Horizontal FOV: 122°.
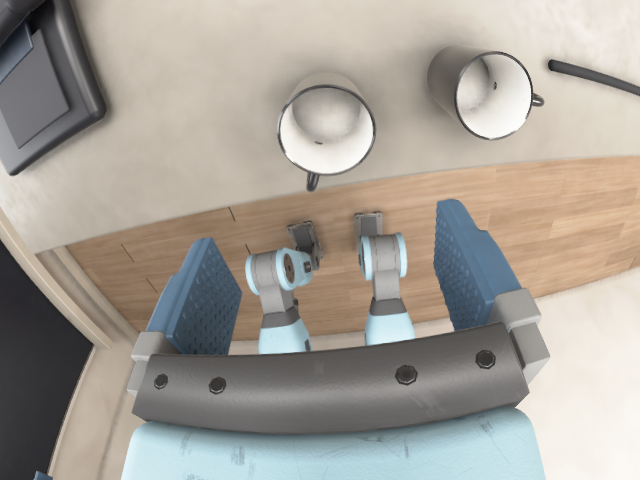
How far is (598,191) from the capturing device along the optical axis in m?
1.157

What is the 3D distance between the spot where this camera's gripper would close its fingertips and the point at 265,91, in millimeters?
261

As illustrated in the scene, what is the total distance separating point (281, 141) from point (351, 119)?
0.111 metres

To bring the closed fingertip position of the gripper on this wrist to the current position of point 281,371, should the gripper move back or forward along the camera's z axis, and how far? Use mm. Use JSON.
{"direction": "back", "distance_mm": 68}

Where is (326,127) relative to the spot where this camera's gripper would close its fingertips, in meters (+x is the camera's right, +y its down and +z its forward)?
(0.004, -0.137, 0.205)

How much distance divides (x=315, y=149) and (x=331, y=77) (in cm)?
8.3

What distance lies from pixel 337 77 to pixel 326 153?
83 millimetres

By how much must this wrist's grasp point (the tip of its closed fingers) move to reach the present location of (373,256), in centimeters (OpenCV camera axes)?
(14.1, 3.9, 67.5)

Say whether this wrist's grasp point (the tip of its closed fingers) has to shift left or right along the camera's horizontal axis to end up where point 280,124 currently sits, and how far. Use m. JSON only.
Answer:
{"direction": "left", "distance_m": 0.038}

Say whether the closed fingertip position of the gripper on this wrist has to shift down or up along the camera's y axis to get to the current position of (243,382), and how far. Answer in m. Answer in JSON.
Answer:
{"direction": "down", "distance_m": 0.027}

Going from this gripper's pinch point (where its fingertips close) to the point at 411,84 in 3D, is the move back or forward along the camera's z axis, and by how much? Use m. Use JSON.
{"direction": "forward", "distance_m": 0.172}

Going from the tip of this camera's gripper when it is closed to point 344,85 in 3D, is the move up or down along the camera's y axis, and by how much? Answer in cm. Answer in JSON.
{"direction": "up", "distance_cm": 14.0}

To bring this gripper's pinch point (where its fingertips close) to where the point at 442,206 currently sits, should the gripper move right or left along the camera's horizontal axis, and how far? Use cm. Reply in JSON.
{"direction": "right", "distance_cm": 4.4}

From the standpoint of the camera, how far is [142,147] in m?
0.353

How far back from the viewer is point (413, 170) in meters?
0.375

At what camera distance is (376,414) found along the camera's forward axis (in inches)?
2.03

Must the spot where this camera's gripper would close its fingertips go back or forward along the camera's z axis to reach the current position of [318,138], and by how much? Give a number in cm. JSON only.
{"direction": "forward", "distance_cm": 21.4}

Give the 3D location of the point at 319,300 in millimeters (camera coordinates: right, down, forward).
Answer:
(-3, 347, 1707)

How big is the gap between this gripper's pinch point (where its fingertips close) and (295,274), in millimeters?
831

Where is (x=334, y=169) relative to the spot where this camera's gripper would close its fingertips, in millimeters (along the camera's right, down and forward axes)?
(11, -73, 154)
